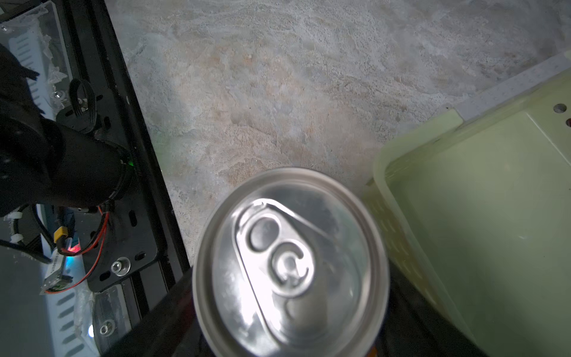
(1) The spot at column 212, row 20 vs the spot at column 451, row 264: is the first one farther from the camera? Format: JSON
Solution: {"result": true}
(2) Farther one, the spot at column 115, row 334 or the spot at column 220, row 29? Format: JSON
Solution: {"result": "spot at column 220, row 29"}
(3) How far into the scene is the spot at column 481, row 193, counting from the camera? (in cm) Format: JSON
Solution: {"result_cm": 19.0}
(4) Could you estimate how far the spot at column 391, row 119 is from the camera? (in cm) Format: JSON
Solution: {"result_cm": 22.4}
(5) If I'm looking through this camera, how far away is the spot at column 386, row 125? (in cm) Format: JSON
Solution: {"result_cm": 22.2}
